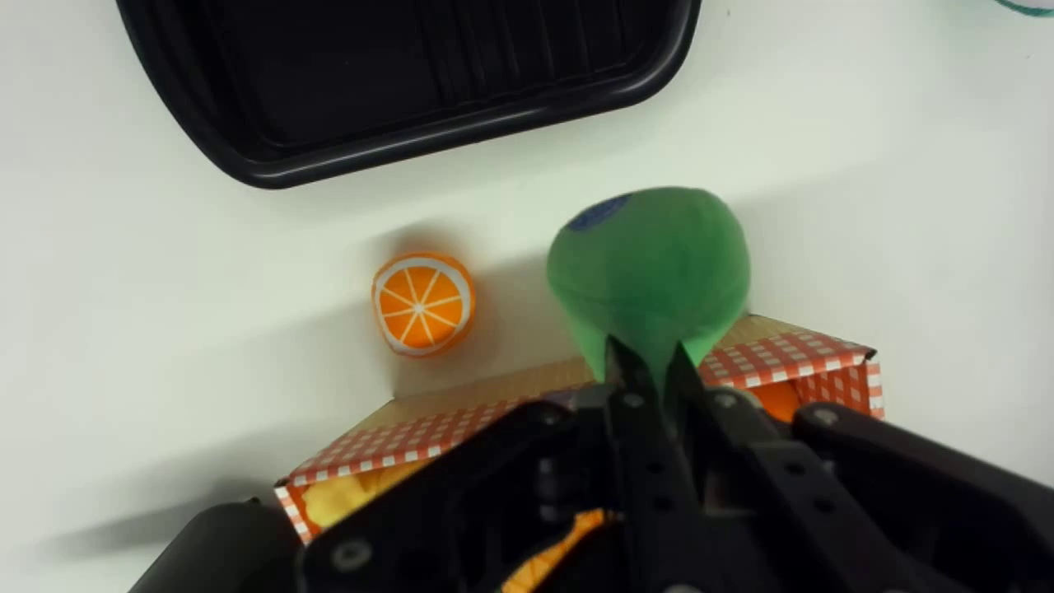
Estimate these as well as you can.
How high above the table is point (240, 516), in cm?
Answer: 2.7 cm
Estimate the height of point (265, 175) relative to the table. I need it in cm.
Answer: 2.5 cm
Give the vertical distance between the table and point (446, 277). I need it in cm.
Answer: 3.3 cm
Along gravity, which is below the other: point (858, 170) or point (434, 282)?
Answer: point (858, 170)
